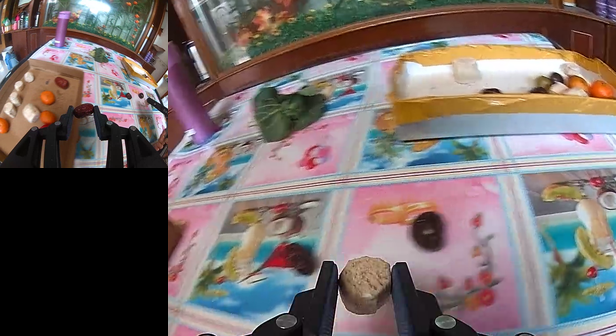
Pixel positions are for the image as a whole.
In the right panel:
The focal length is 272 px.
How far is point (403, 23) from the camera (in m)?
0.979
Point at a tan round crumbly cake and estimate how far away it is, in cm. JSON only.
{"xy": [364, 286], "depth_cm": 11.3}
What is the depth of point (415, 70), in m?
0.367
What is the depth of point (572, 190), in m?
0.171
